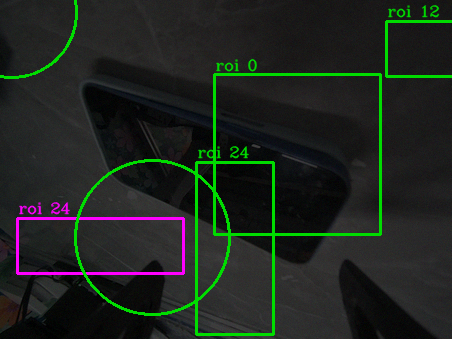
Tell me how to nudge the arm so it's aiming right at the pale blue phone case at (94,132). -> 9.1 cm left / 4.9 cm up.
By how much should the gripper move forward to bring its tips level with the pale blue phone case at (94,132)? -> 5.1 cm.
